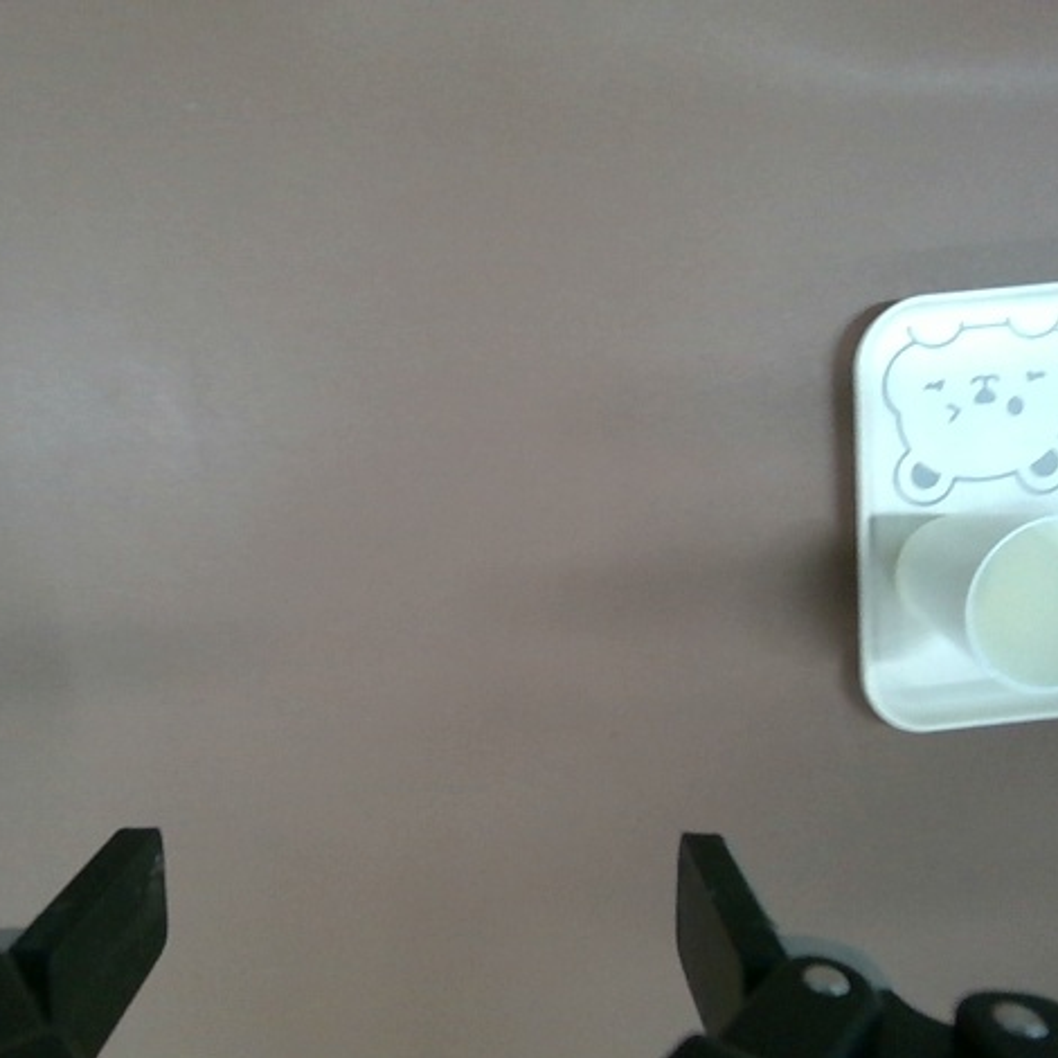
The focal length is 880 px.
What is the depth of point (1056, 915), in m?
0.484
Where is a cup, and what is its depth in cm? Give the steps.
Location: (1036, 597)
Endpoints: (1018, 518), (1018, 687)
Size in pixels = 687 - 518 = 169 px
Real size: about 7.3 cm
Distance from the camera = focal length * real size / size in pixels = 880 * 7.3 / 169 = 38.0 cm
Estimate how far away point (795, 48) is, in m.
0.411
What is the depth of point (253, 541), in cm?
44.2
